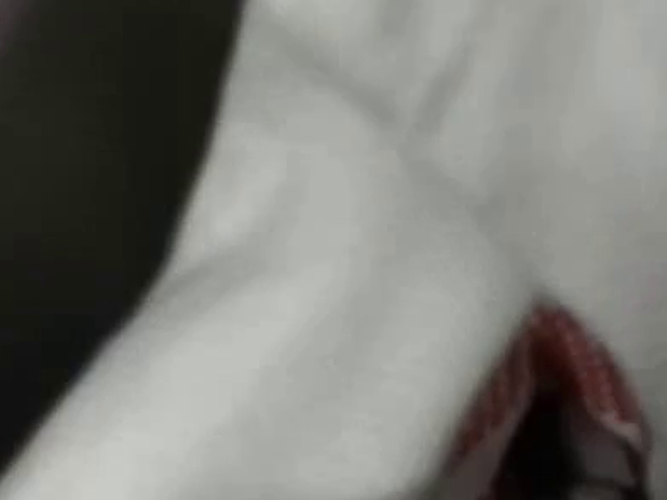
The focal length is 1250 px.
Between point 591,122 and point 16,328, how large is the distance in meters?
0.079

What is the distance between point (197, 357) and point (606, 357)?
0.051 meters

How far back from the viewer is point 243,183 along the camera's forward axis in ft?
0.531

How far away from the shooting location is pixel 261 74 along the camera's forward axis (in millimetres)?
163

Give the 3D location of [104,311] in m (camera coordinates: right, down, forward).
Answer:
(-0.032, 0.009, 0.179)

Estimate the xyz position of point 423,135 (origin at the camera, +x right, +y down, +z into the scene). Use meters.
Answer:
(0.011, -0.014, 0.157)

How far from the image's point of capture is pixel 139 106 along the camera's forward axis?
167 millimetres

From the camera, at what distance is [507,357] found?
157 mm

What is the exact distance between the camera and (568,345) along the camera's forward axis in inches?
6.10

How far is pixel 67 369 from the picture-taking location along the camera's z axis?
0.578ft

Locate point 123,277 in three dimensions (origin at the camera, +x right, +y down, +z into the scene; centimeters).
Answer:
(-3.0, 0.4, 17.9)

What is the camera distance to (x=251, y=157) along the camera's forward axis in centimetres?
16.2

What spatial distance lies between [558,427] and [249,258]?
4.4cm

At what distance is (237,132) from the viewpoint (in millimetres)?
163

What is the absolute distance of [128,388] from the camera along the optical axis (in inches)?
6.07

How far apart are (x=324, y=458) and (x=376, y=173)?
36mm
